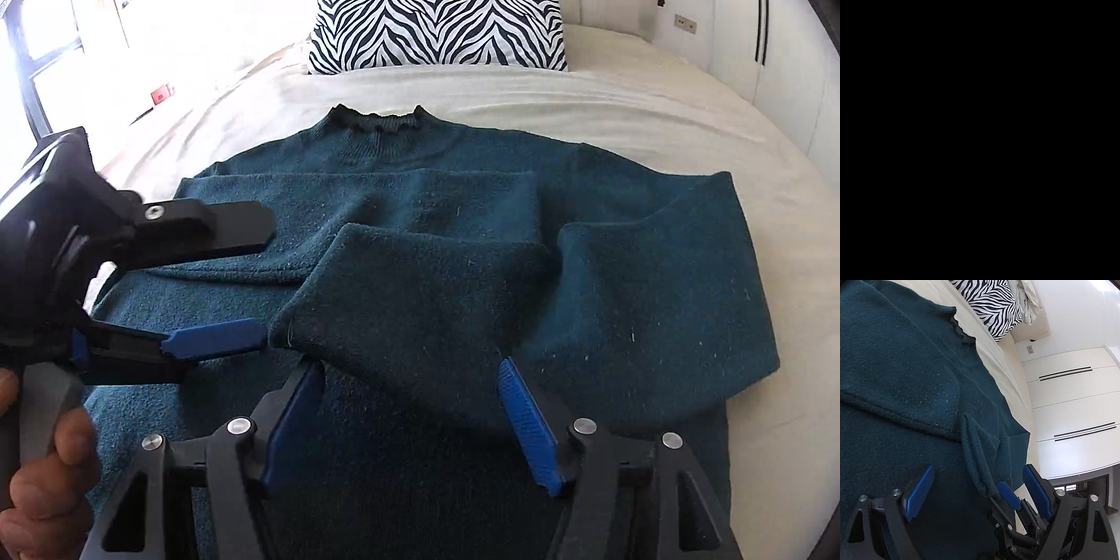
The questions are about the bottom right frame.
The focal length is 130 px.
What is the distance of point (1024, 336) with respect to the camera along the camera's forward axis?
4.990 ft

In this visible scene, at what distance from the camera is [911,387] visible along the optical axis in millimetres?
115

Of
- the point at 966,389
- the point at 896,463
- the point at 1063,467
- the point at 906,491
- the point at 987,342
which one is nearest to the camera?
the point at 906,491

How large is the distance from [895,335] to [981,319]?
0.525m

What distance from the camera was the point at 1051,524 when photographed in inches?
1.67

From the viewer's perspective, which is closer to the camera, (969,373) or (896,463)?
(896,463)

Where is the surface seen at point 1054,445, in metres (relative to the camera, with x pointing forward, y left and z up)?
(1.454, -0.945, -0.315)

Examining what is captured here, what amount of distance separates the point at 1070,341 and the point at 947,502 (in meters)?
2.496

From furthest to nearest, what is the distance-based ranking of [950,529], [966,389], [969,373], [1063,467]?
[1063,467], [969,373], [966,389], [950,529]

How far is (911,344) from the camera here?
0.385 feet

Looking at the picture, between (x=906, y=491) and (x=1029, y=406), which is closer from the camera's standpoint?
(x=906, y=491)

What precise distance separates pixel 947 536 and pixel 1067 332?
95.40 inches

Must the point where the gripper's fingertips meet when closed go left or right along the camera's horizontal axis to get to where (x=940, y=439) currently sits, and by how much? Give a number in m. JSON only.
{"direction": "left", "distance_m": 0.041}

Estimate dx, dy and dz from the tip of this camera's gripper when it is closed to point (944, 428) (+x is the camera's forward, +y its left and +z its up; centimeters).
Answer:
(1.1, 3.6, 3.3)

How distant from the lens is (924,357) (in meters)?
0.135

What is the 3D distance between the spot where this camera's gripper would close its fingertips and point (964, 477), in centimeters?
4.6

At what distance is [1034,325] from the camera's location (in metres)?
1.296

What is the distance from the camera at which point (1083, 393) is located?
55.54 inches

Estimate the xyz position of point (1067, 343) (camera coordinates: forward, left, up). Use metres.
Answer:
(1.561, -1.463, 1.297)

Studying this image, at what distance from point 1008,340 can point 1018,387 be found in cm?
54.4

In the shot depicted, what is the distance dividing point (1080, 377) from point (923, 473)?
222.4cm

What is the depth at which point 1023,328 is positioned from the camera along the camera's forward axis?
1343 mm

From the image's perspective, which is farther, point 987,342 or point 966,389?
point 987,342

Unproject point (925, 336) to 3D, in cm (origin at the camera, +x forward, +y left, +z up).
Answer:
(13.6, 7.1, 11.1)

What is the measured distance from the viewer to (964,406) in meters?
0.183

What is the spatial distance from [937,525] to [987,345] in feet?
1.556

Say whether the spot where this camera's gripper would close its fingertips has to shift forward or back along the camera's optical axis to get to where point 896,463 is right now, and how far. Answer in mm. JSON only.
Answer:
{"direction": "back", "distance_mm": 41}
